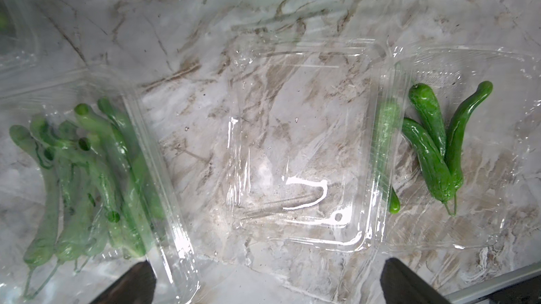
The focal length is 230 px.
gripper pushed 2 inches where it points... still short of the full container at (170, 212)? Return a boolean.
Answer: True
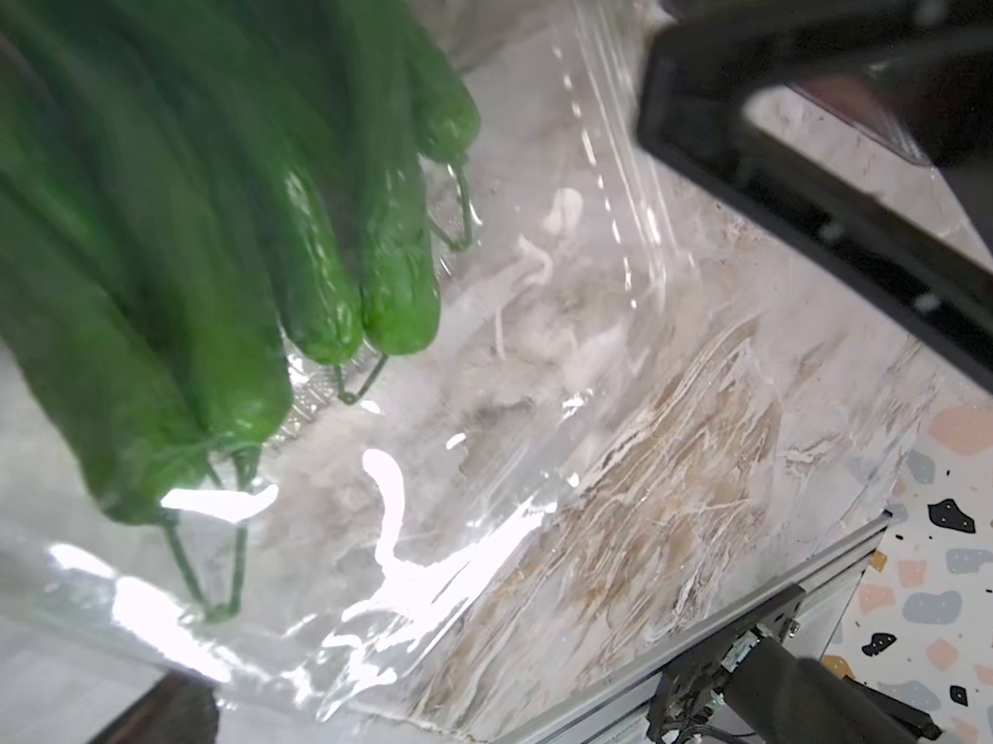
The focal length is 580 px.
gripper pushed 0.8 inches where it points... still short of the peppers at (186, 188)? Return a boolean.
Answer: True
